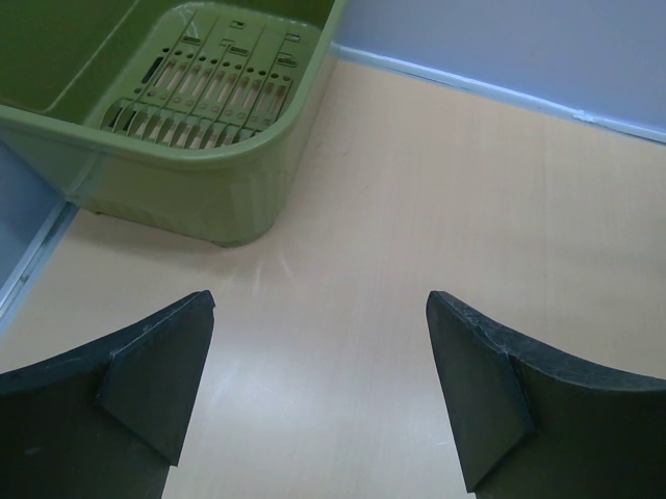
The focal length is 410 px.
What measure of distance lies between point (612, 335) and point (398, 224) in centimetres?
25.4

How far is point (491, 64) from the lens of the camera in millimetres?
550

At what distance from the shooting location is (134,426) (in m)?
0.092

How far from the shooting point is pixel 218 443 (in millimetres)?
341

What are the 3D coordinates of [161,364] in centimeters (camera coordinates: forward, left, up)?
(10.6, 4.6, -2.9)

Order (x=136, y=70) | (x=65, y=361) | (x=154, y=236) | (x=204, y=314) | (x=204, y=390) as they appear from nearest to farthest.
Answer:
1. (x=65, y=361)
2. (x=204, y=314)
3. (x=204, y=390)
4. (x=154, y=236)
5. (x=136, y=70)

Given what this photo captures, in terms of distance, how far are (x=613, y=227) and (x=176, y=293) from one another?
1.651 feet

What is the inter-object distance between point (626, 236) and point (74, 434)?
22.54 inches

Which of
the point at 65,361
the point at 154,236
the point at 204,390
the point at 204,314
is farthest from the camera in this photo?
the point at 154,236

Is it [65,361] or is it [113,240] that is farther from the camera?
[113,240]

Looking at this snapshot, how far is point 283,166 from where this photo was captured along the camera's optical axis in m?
0.332

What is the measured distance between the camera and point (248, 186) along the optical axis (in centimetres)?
31.3

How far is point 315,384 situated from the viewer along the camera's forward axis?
371 mm

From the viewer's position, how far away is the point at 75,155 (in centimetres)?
29.6

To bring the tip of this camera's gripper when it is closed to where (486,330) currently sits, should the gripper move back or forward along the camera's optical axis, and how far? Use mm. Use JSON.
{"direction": "back", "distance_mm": 47}

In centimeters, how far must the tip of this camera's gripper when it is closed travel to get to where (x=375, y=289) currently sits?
27.3

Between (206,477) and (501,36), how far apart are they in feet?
1.928

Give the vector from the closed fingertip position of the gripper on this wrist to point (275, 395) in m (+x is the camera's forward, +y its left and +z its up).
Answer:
(0.213, 0.048, -0.109)

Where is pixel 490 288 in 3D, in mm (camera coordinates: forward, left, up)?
(433, -165, -35)

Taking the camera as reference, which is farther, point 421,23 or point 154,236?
point 421,23

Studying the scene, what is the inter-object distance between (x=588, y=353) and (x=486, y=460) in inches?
15.40

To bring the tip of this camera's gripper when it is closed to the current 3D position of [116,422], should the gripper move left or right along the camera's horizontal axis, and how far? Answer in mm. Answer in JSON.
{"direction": "left", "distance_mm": 40}

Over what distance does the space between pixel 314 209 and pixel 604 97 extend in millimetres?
435

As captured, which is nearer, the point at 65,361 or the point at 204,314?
the point at 65,361

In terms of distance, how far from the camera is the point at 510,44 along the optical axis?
20.40 inches

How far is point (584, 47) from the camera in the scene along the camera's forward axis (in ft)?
1.638

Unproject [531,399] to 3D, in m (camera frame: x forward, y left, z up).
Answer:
(0.073, -0.036, -0.026)
